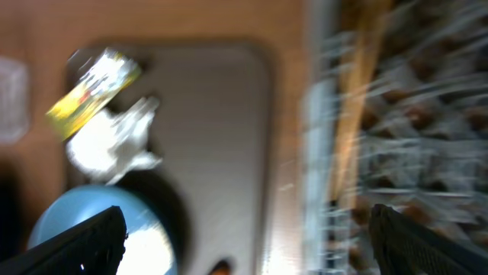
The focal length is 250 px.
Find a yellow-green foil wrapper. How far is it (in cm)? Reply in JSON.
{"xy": [114, 72], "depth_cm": 33.0}
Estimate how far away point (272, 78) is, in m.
0.30
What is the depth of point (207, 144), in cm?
32.2
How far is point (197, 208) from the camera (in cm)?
32.9
